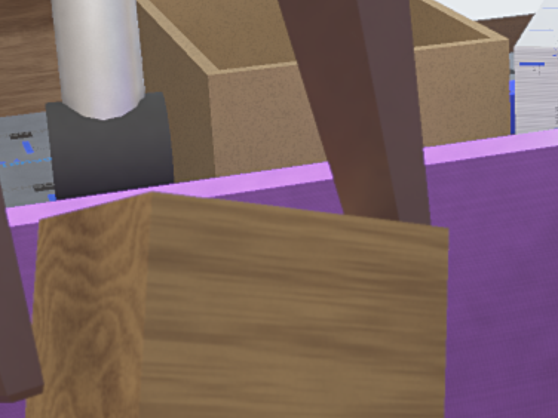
Range to the spot at pixel <260, 55>?
about 129 cm
Camera-to-spot at pixel <524, 103> range?
about 96 cm
What's the distance from my viewpoint to the spot at pixel <440, 254>?
about 31 cm
Can you tell how far the spot at pixel <180, 162> is from the camera?
about 112 cm
Looking at this photo, what's the depth of the spot at pixel <442, 39>?
about 112 cm
The spot at pixel <475, 137> is how far from the camera?
about 104 cm
Depth of the spot at pixel <468, 77> from the viewer?
about 102 cm
